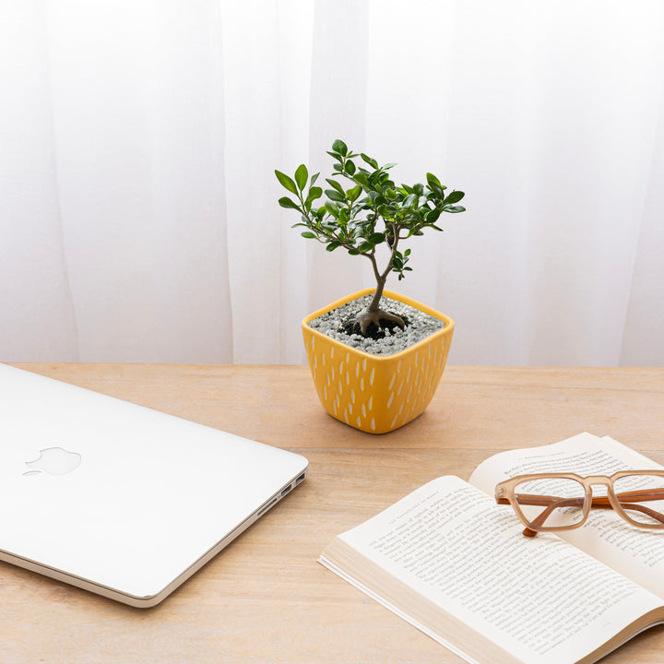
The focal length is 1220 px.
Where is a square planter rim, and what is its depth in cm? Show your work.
Pixel: (392, 297)
Edge pixels: (303, 319), (453, 325)
Span in pixels = sqrt((453 - 303)^2 + (325 - 319)^2) = 150 px
Real span ≈ 13.1 cm
Depth = focal length * real span / span in pixels = 1220 * 13.1 / 150 = 106.5 cm
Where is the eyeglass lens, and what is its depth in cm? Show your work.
Pixel: (551, 502)
Edge pixels: (515, 496), (583, 504)
Span in pixels = sqrt((583 - 515)^2 + (504 - 496)^2) = 68 px
Real span ≈ 5.1 cm
Depth = focal length * real span / span in pixels = 1220 * 5.1 / 68 = 91.5 cm
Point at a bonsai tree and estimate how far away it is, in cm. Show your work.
Pixel: (367, 217)
Edge pixels: (275, 171), (409, 250)
Span in pixels = sqrt((409 - 275)^2 + (250 - 171)^2) = 156 px
Real span ≈ 12.6 cm
Depth = focal length * real span / span in pixels = 1220 * 12.6 / 156 = 98.5 cm
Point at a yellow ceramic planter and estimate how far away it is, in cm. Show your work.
Pixel: (376, 375)
Edge pixels: (312, 375), (443, 368)
Span in pixels = sqrt((443 - 312)^2 + (375 - 368)^2) = 131 px
Real span ≈ 10.9 cm
Depth = focal length * real span / span in pixels = 1220 * 10.9 / 131 = 101.5 cm
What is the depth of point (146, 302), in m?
1.394
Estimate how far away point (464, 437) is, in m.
1.040
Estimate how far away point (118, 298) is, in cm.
139.1
